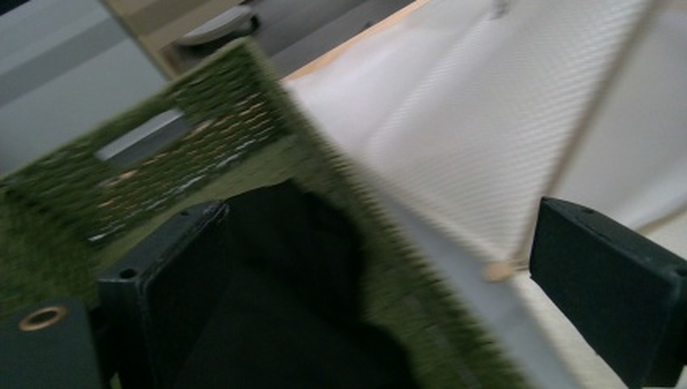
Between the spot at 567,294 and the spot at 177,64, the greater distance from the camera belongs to the spot at 177,64.
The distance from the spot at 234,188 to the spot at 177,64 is 1.396m.
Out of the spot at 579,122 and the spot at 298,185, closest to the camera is the spot at 579,122.
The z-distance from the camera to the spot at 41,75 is 1.090m.
